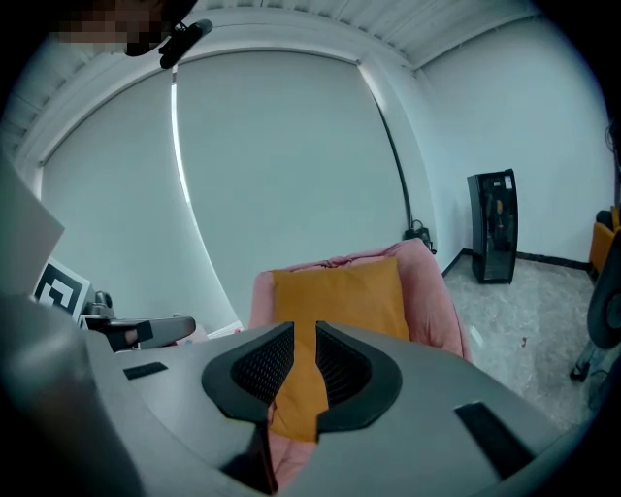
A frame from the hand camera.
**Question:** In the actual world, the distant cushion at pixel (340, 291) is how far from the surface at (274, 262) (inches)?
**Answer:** 22.3 inches

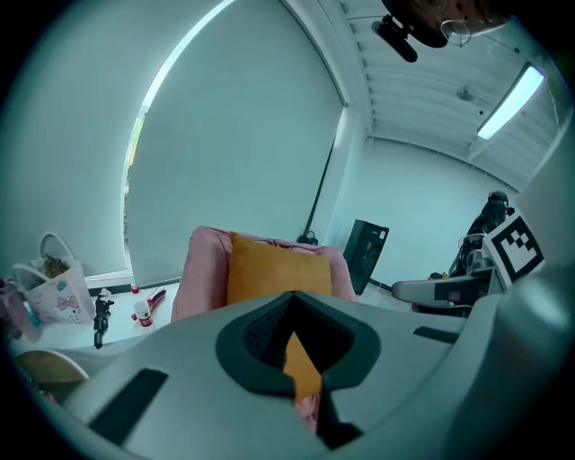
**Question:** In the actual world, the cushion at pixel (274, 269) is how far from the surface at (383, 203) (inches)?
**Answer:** 92.2 inches

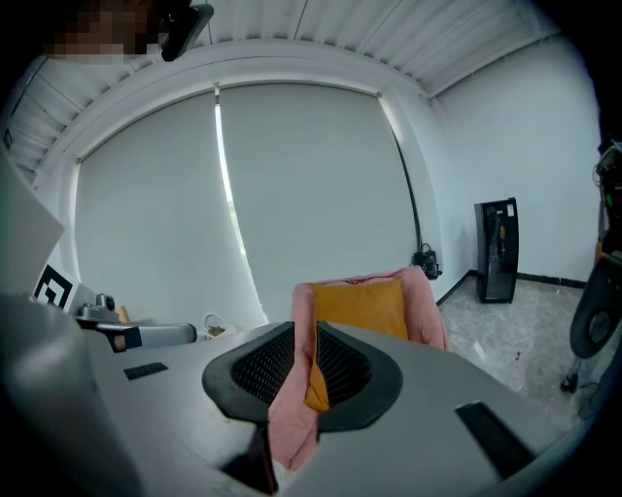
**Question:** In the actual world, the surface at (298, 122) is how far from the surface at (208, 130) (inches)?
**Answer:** 26.9 inches

